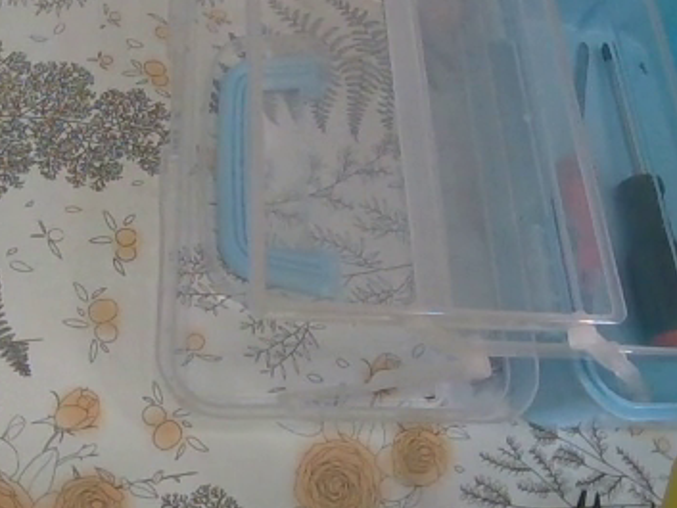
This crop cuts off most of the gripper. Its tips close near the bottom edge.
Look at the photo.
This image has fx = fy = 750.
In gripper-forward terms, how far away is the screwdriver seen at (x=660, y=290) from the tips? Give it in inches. I'd say 10.6 inches.
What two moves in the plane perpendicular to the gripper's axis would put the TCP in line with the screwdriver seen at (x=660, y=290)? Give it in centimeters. Shift 20.0 centimeters right and 13.2 centimeters down.
